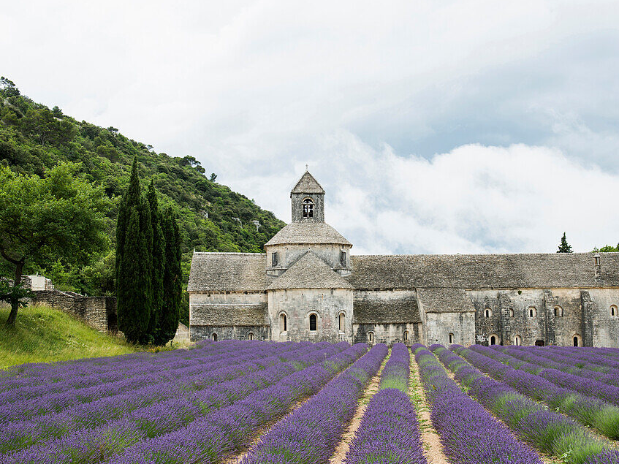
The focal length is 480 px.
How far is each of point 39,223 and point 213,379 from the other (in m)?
11.6

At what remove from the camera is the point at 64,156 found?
69935 mm

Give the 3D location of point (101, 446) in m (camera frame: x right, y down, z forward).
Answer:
(-2.66, 2.74, 6.13)

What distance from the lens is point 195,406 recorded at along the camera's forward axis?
8.77m

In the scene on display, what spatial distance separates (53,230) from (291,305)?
1681cm

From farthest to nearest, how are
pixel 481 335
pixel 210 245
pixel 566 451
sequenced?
pixel 210 245, pixel 481 335, pixel 566 451

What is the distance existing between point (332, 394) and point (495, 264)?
33.7 metres

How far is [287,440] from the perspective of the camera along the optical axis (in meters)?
6.34

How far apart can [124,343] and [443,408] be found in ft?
59.1

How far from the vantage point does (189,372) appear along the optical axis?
13.8 metres

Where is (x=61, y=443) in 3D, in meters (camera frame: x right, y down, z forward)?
(-3.10, 2.65, 6.00)

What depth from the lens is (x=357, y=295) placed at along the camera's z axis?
37.8 m

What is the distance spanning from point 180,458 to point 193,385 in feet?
19.3

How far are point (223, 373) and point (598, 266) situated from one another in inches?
1444

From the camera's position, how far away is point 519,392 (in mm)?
12585

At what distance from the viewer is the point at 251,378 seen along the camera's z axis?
12.4 m

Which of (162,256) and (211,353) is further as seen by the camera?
(162,256)

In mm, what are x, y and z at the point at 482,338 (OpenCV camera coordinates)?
(13650, 8416, 37249)

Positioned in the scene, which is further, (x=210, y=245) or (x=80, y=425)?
(x=210, y=245)

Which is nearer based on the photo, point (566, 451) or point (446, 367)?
point (566, 451)

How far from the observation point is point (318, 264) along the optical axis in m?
34.9

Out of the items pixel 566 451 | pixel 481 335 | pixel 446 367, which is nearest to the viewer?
pixel 566 451

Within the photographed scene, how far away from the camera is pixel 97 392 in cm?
1003
